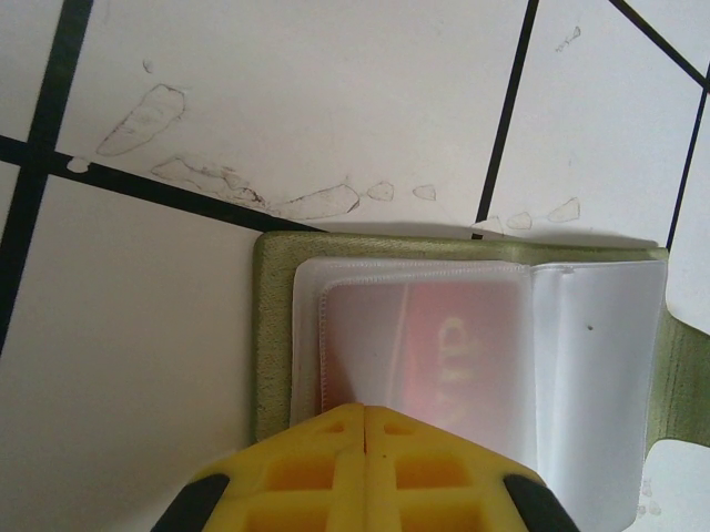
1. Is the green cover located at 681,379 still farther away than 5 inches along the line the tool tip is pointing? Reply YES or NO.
NO
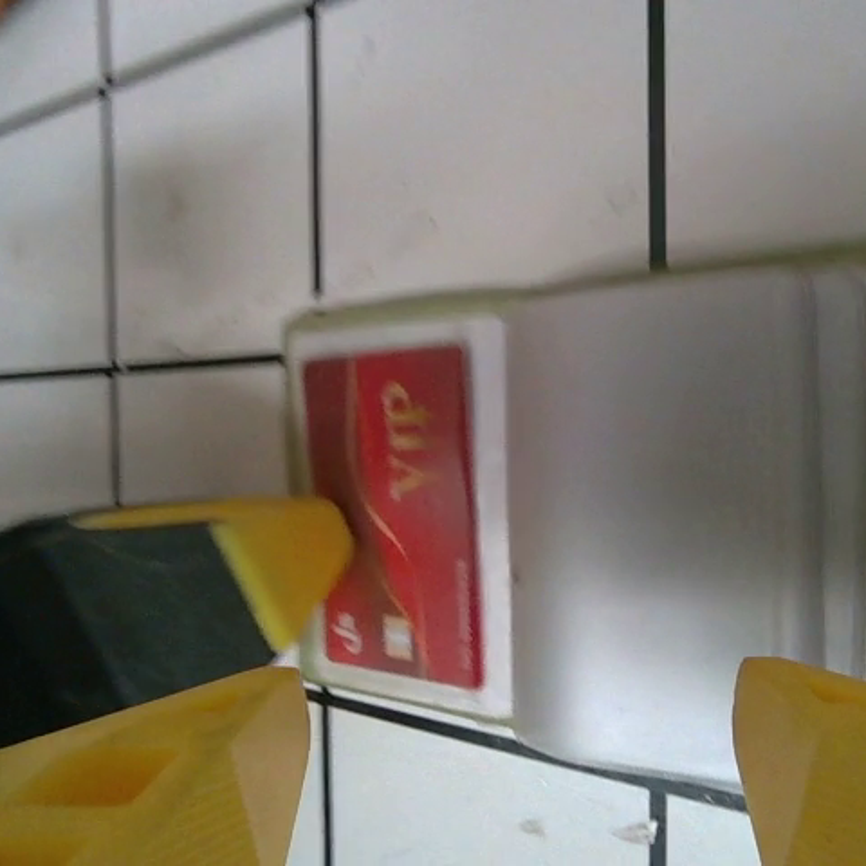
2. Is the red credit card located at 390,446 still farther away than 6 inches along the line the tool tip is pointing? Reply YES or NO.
NO
